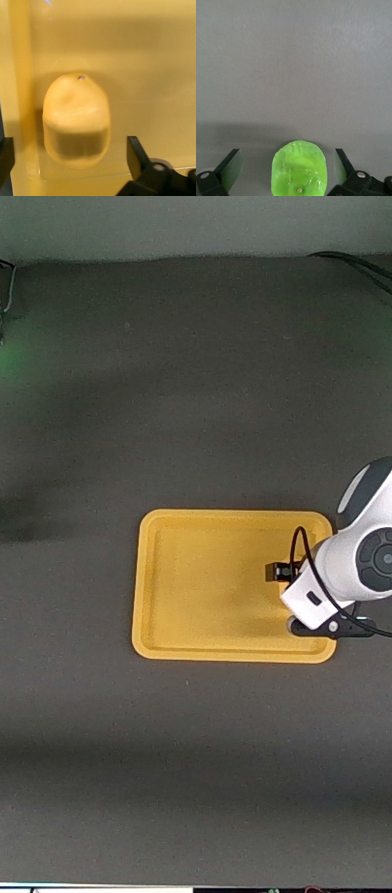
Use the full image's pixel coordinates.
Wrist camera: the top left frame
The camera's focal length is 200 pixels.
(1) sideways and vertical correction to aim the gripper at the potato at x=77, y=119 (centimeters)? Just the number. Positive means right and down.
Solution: [0.5, -2.5]
